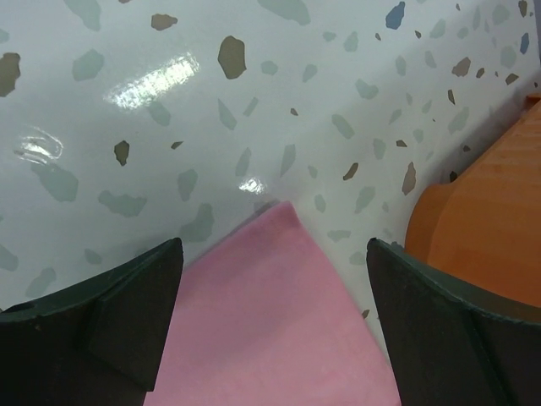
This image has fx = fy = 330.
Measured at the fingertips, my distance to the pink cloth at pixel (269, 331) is 7.4 cm.
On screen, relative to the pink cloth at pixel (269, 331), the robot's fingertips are higher.
